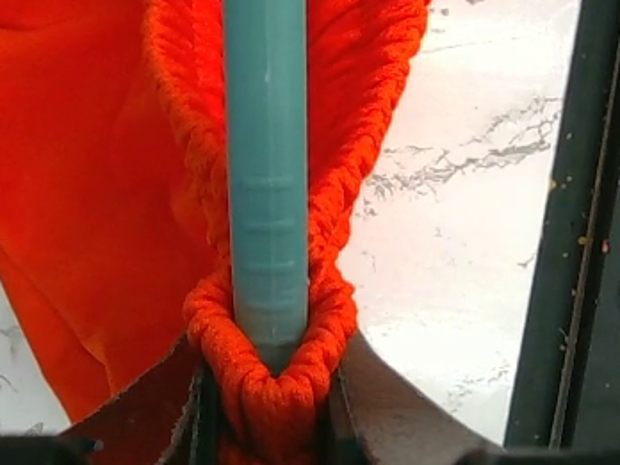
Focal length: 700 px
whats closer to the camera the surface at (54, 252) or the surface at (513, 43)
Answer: The surface at (54, 252).
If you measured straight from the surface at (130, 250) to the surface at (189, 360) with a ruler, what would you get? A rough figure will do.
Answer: 5 inches.
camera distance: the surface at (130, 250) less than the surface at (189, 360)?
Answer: No.
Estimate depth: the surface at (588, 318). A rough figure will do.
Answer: 13 inches.
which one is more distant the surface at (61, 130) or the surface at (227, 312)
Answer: The surface at (61, 130).
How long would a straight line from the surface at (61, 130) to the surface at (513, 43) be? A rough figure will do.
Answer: 8 inches.
